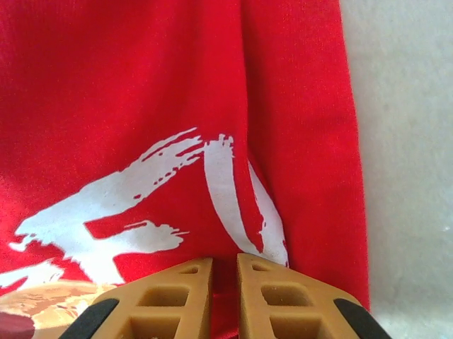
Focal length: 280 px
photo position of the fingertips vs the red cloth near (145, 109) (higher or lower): Lower.
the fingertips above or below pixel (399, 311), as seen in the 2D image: Above.
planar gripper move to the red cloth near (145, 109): Left by 2.4 cm and up by 5.1 cm.
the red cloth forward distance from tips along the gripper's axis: 1.0 cm.
